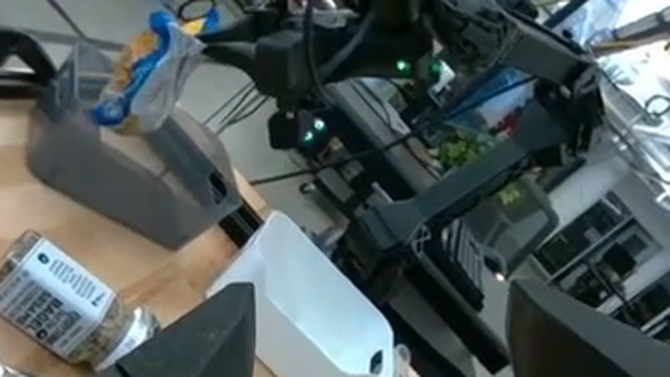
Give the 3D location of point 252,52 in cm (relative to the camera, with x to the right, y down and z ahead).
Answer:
(-7.2, -11.8, 55.9)

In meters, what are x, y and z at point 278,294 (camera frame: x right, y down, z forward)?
(-0.063, 0.117, 0.708)

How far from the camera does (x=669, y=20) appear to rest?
3.582 meters

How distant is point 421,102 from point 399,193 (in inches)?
13.02

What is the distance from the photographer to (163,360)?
0.075m

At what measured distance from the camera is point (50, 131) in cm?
54.1

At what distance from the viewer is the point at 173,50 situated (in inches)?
21.91

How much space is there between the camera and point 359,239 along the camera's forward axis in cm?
76.4

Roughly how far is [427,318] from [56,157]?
2.693 feet

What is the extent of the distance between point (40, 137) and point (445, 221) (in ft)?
1.469

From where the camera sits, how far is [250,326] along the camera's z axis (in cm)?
9.9

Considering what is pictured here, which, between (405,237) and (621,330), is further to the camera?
(405,237)

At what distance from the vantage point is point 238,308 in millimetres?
93

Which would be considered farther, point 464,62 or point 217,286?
point 217,286

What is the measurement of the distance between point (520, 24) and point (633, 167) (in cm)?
460.5

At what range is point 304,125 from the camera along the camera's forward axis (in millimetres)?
597

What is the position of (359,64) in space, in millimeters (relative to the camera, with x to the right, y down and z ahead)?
(20, -103, 536)

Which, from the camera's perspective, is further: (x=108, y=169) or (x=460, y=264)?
(x=460, y=264)

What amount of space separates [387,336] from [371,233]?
4.66 inches

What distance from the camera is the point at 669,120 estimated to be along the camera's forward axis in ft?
15.244

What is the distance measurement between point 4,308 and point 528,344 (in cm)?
40.3

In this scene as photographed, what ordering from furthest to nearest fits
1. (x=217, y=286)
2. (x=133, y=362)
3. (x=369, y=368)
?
(x=369, y=368) > (x=217, y=286) > (x=133, y=362)

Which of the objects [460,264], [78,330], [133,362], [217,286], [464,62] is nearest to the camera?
[133,362]
